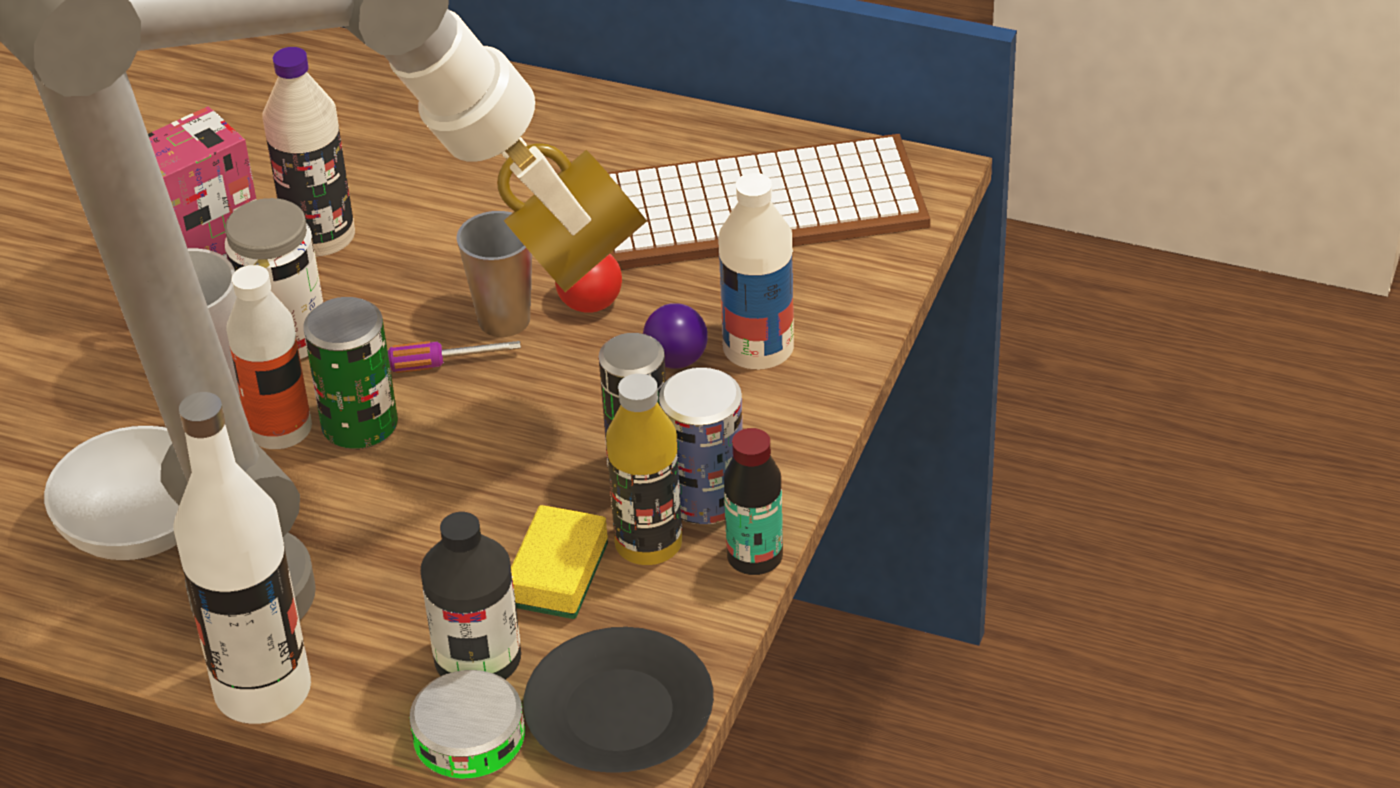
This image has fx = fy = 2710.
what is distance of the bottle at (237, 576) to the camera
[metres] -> 1.98
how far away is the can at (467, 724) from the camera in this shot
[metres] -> 2.04
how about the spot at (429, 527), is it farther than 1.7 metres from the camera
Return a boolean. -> True
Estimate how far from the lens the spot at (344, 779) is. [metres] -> 2.95
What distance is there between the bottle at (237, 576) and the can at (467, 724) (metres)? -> 0.21
